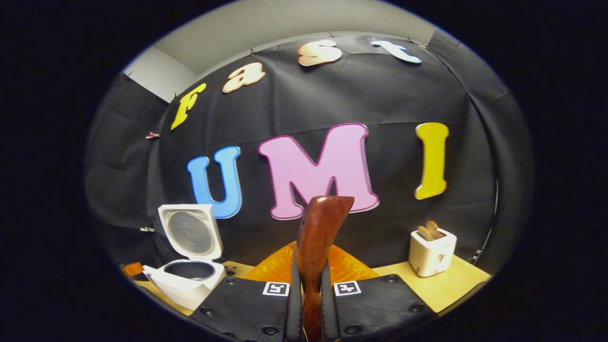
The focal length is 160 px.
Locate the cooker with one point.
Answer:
[187, 278]

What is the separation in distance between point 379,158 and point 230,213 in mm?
583

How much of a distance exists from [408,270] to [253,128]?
88.9cm

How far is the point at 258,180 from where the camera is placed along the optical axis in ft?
1.664

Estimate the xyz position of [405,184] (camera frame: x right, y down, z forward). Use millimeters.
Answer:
(331, 35, 429)

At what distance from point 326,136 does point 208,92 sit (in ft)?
2.267

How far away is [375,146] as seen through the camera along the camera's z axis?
43.6 cm

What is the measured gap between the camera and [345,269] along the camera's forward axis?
0.279 ft

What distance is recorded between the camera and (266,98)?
1.678ft

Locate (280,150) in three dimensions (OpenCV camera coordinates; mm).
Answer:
(-81, -90, 486)

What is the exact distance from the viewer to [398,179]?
432 mm

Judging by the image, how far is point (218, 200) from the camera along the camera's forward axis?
53.4 centimetres

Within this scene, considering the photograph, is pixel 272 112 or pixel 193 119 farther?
pixel 193 119

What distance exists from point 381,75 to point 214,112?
0.740 metres

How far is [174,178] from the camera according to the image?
57.5cm

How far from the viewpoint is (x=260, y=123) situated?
507mm

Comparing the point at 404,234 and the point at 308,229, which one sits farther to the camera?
the point at 404,234

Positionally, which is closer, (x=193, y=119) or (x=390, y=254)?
(x=390, y=254)
